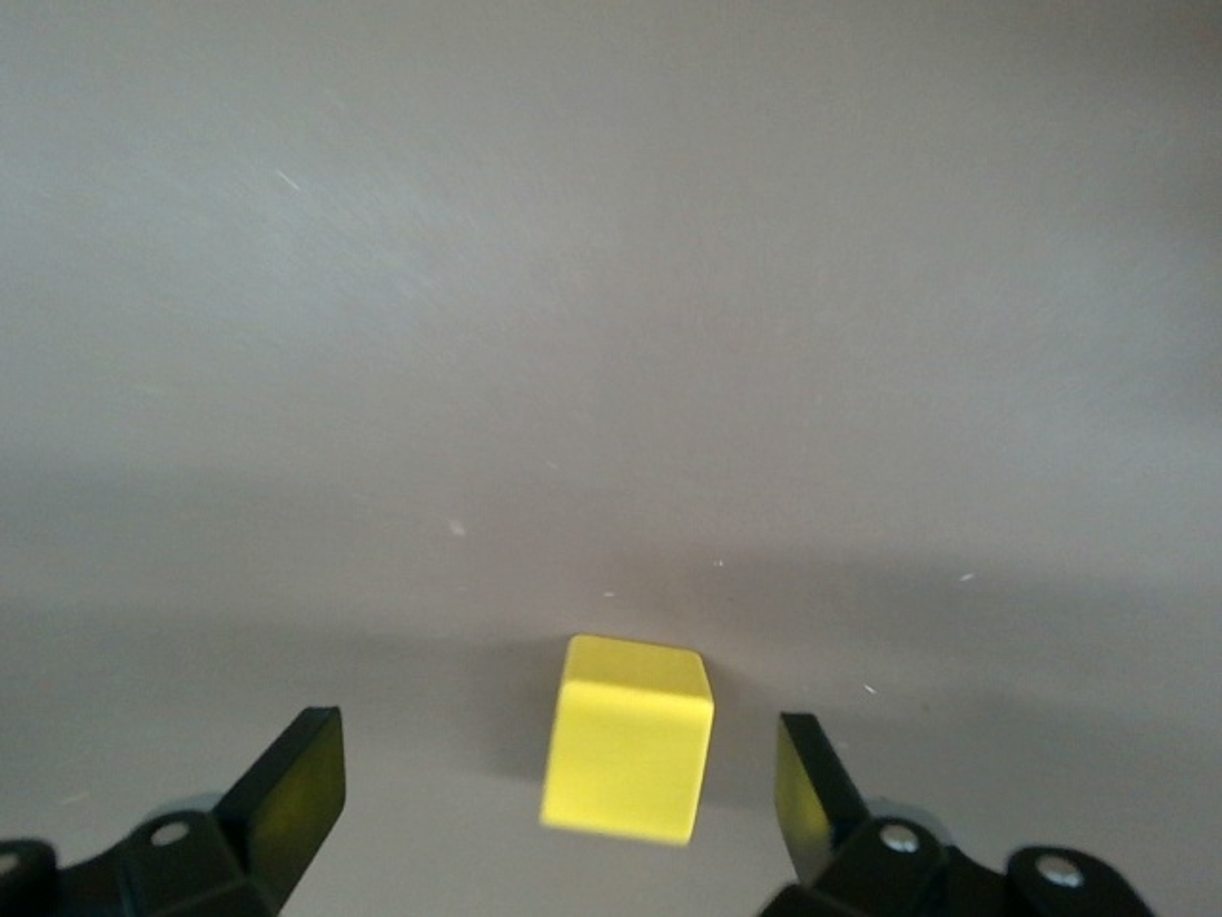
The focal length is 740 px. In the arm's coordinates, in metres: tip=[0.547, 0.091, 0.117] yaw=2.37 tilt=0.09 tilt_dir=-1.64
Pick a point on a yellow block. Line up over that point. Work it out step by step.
Yellow block: pixel (629, 736)
Spot straight below the gripper: (602, 602)
Gap right in the image: about 0.011 m
Gap up in the image: about -0.033 m
Image right, in the arm's axes = (cos(yaw), sin(yaw)) = (cos(2.37), sin(2.37)) = (-0.717, 0.697)
Image up, in the arm's axes = (-sin(yaw), cos(yaw)) = (-0.697, -0.717)
Move = gap right * image right + gap up * image up = 0.011 * (-0.717, 0.697) + (-0.033) * (-0.697, -0.717) = (0.015, 0.031) m
Target = tip + move = (0.547, 0.091) + (0.015, 0.031) = (0.562, 0.122) m
Distance to move = sqrt(0.015^2 + 0.031^2) = 0.034 m
Lined up before the move (within 0.02 m)? 0.034 >= 0.02, so no
